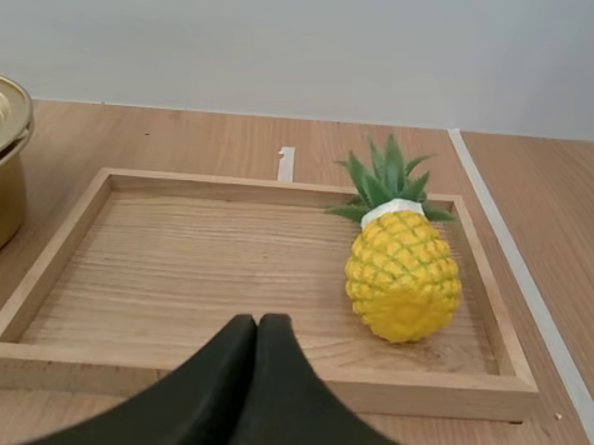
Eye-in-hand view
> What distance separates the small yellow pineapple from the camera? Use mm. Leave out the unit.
231
